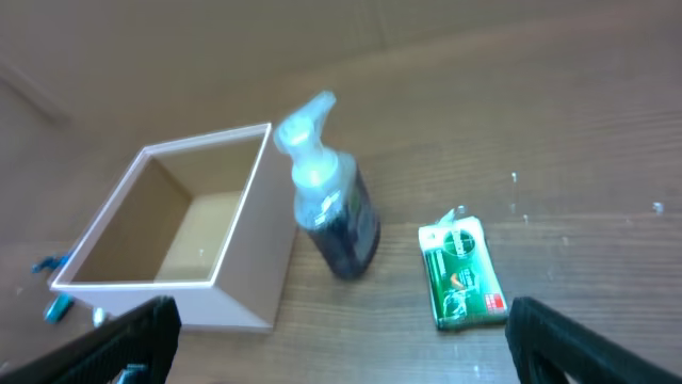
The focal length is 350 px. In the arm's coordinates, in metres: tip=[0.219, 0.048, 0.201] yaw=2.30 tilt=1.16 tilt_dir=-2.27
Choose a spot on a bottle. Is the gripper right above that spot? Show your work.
Bottle: pixel (333, 218)
Spot straight below the gripper: below the picture
Error right in the picture ≈ -0.044 m
Error up in the picture ≈ 0.131 m
Picture right, in the arm's axes = (cos(yaw), sin(yaw)) = (cos(2.30), sin(2.30)) = (-0.666, 0.746)
Picture up, in the arm's axes = (-sin(yaw), cos(yaw)) = (-0.746, -0.666)
Move = error right × picture right + error up × picture up = -0.044 × (-0.666, 0.746) + 0.131 × (-0.746, -0.666) = (-0.068, -0.120) m
Target = tip + move = (0.219, 0.048) + (-0.068, -0.120) = (0.151, -0.072) m
Length of the move = √((-0.068)² + (-0.120)²) = 0.138 m
Lined up (within 0.02 m)? 0.138 ≥ 0.02, so no
